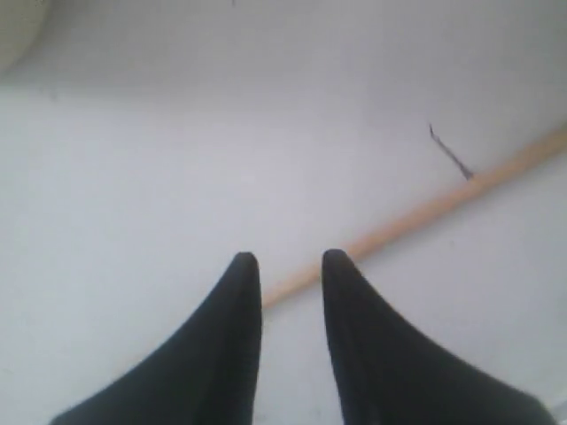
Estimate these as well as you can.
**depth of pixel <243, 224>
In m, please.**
0.195 m

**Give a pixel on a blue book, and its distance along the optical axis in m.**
not visible

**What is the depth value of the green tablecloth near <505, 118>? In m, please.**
not found

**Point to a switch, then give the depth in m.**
not in view

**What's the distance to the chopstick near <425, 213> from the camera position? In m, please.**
0.192 m

